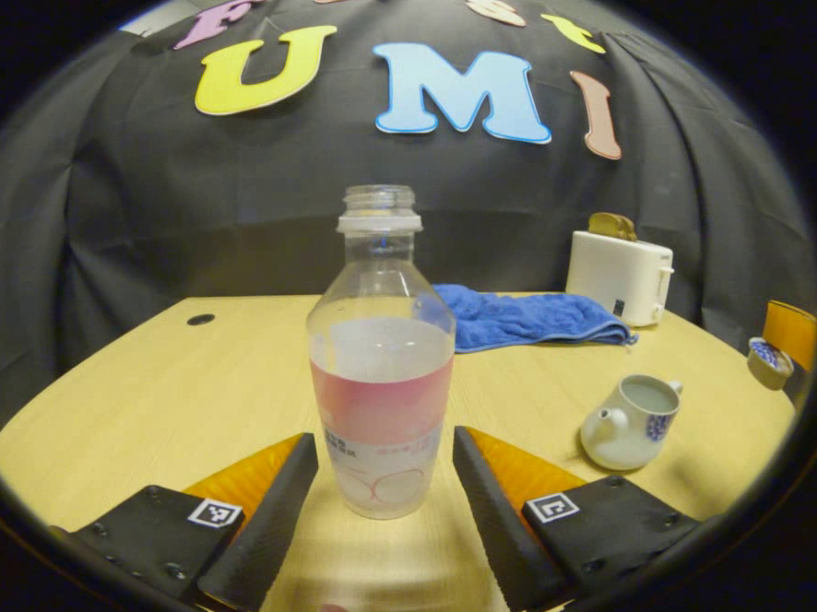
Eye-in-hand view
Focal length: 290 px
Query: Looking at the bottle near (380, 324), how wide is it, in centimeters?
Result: 5.6
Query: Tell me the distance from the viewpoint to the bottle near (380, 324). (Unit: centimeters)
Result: 10.3
